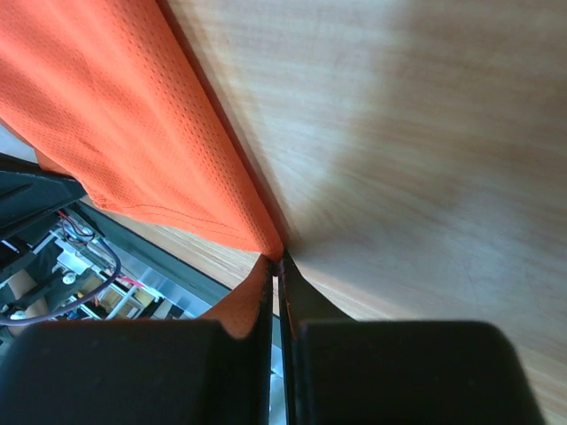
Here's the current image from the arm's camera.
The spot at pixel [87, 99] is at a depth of 120 millimetres.
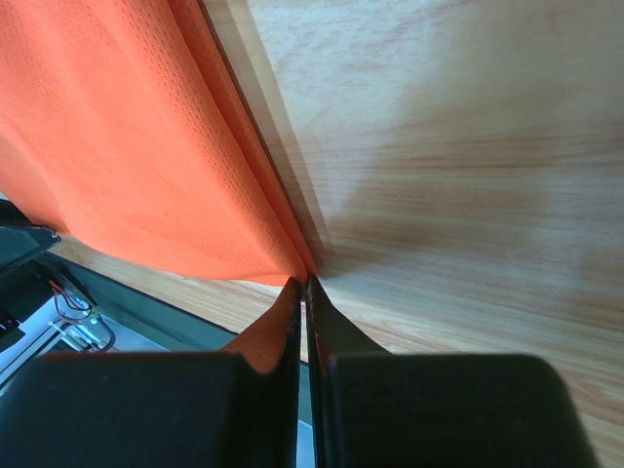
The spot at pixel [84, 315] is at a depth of 517 millimetres.
